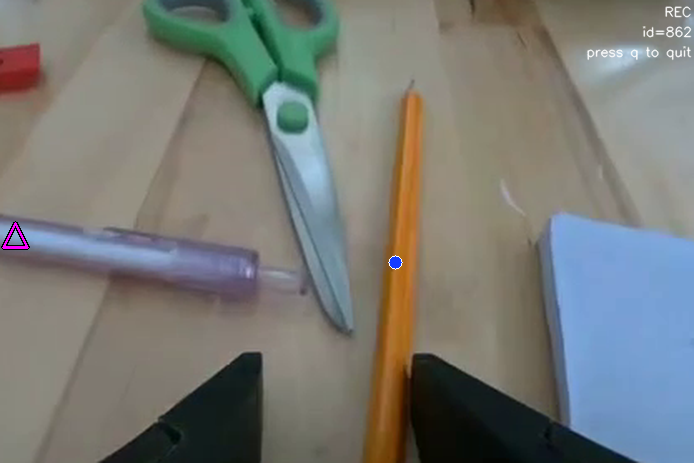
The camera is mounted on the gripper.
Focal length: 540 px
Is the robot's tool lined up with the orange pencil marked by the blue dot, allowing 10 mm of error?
no
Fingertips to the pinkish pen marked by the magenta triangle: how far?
91 mm
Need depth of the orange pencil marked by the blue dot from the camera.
134 mm
